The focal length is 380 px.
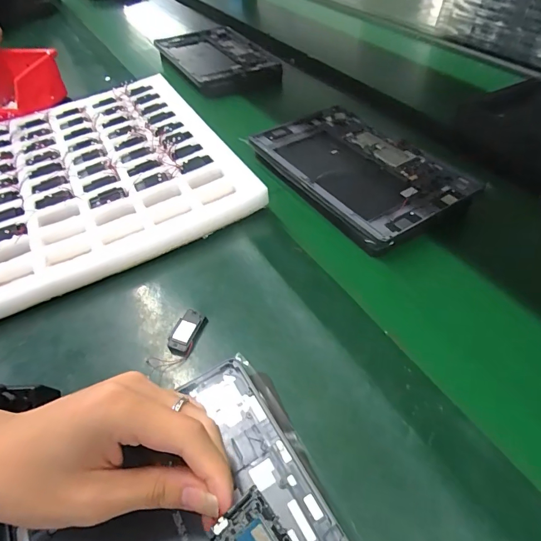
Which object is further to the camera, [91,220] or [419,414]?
[91,220]

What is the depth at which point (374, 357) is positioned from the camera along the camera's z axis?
298 millimetres

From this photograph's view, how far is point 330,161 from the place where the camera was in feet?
1.487

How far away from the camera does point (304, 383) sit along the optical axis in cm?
28.9

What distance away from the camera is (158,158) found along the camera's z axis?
451 millimetres

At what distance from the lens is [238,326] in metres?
0.331

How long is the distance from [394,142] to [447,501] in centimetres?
38.2

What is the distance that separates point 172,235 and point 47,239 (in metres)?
0.127

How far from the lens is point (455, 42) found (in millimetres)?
817

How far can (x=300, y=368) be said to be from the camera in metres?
0.298

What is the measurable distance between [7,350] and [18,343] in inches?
0.41

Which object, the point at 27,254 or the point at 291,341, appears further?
the point at 27,254

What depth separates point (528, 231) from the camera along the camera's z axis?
0.481 metres

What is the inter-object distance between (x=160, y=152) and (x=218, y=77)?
0.879 ft

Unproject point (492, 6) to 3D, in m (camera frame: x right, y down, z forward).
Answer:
(0.429, -0.509, 0.729)

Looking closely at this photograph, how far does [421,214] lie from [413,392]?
0.181m

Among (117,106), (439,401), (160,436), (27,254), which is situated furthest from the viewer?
(117,106)

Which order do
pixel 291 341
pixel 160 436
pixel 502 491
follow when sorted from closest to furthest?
1. pixel 160 436
2. pixel 502 491
3. pixel 291 341

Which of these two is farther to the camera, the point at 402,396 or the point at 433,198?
the point at 433,198

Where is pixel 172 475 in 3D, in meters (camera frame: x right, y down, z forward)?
(-0.049, 0.103, 0.190)

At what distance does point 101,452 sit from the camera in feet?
0.604

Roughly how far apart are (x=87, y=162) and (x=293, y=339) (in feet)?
1.125

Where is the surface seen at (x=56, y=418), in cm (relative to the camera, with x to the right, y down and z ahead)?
(-10.5, 7.3, 18.5)
